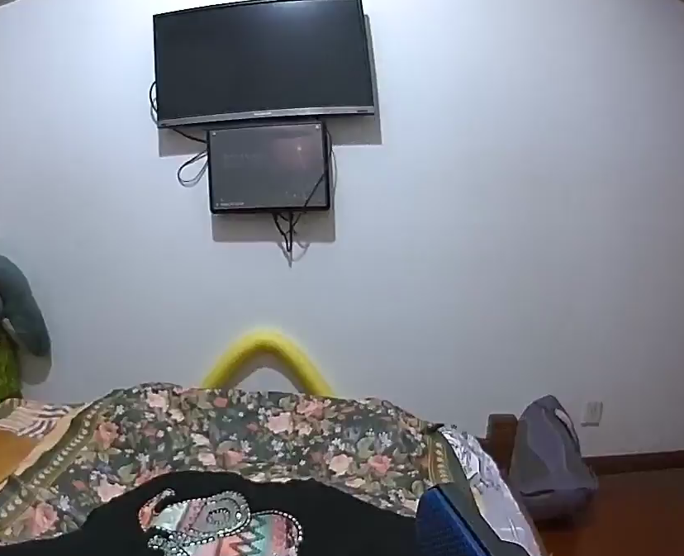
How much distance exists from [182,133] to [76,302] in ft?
2.493

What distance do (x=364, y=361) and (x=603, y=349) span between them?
942 mm

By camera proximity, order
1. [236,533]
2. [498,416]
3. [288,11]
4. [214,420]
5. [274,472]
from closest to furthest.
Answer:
1. [236,533]
2. [274,472]
3. [214,420]
4. [498,416]
5. [288,11]

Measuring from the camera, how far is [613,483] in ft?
5.605

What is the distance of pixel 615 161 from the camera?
1.702 metres

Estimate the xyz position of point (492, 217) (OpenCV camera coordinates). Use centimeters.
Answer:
(53.1, -21.5, 172.2)

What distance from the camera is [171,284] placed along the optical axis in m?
1.743

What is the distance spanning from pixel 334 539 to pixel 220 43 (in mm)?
1579

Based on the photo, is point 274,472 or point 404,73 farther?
point 404,73

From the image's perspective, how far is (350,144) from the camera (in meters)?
1.698

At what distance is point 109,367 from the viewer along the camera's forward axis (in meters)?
1.767

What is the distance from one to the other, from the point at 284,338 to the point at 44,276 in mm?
968

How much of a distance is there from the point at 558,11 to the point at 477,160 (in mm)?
738

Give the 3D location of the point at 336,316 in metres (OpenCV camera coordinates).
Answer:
(-0.018, 0.129, 1.753)

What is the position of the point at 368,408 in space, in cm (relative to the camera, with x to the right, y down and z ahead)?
(5.9, 25.5, 99.6)

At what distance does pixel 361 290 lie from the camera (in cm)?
174.7

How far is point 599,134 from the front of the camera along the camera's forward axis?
5.554ft

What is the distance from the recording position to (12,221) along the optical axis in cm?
171.5

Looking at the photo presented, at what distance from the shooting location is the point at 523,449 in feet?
5.288

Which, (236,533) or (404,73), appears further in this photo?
(404,73)

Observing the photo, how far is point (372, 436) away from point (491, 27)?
1504 mm

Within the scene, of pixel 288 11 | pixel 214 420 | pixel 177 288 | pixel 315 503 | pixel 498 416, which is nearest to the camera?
pixel 315 503
